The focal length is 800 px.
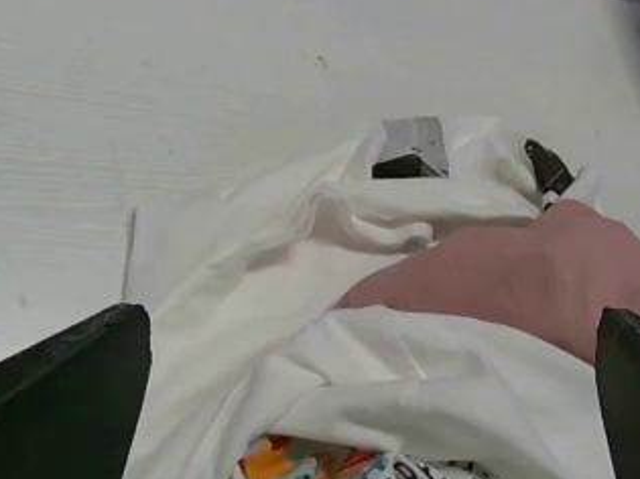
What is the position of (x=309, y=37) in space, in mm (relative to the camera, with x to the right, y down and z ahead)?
(-6, -140, 554)

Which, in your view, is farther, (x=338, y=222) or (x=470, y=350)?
(x=338, y=222)

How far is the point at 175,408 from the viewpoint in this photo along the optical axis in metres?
0.393

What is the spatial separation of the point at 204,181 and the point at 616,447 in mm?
362

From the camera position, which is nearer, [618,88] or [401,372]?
[401,372]

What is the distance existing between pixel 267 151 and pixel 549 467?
25.3cm

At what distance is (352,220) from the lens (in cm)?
47.4

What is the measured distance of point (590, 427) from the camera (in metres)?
0.383

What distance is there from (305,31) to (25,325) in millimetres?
279

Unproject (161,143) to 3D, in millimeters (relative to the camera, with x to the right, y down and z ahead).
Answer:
(-89, -55, 464)

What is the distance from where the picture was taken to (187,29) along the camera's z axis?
1.664 feet

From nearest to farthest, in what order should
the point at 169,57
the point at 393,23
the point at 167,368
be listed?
the point at 167,368 < the point at 169,57 < the point at 393,23

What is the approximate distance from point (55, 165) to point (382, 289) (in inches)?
7.19

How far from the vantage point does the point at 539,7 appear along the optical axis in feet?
2.314

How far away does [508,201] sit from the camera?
0.506 m

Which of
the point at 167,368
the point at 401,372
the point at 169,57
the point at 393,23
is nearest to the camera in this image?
the point at 401,372

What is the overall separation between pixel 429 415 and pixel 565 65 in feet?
1.458

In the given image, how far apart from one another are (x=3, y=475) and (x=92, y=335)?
0.103 ft

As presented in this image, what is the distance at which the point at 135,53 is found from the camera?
48.2cm

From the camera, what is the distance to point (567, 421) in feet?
1.241

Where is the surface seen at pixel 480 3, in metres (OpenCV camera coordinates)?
(0.136, -0.200, 0.664)

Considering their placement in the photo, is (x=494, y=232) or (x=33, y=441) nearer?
(x=33, y=441)

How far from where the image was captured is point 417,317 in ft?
1.240
